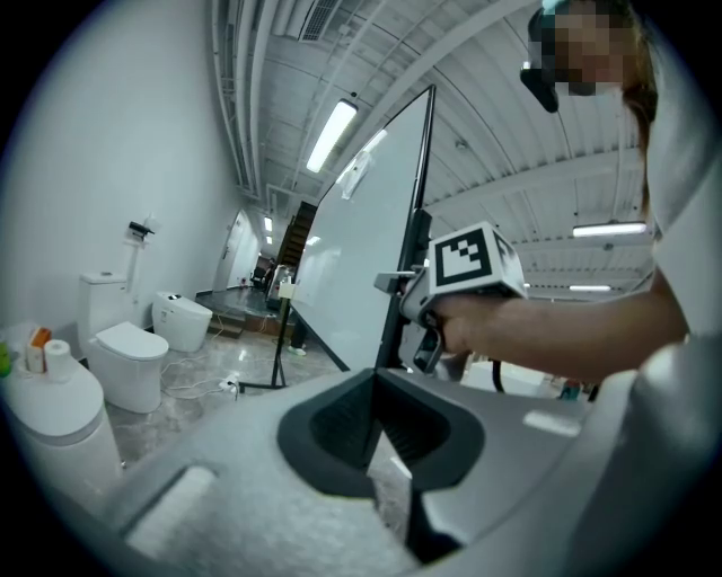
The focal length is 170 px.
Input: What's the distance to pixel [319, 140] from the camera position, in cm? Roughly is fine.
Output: Approximately 142 cm.
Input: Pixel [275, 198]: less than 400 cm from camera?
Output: Yes.
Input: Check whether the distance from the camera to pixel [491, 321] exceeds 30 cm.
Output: No.
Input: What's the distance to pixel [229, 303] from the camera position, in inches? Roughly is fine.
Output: Approximately 107 in.
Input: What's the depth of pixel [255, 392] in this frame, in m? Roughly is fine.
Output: Approximately 1.12 m.
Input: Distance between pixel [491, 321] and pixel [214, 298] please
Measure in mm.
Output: Approximately 3987 mm.
